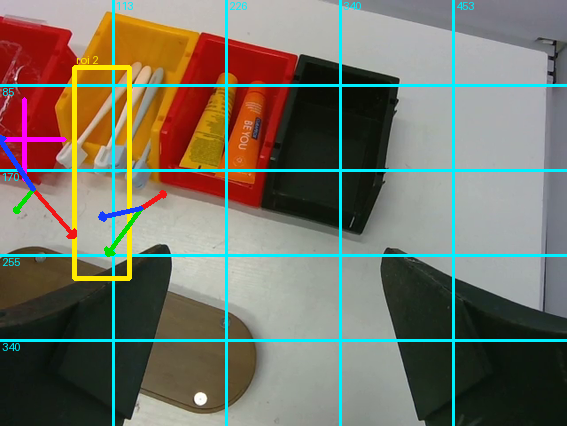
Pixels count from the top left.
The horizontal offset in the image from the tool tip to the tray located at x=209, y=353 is 0.071m to the left.
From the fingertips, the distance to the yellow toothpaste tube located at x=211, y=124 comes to 0.309m.
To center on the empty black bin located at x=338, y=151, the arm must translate right.
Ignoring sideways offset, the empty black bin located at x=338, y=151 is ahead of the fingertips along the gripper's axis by 0.272m.
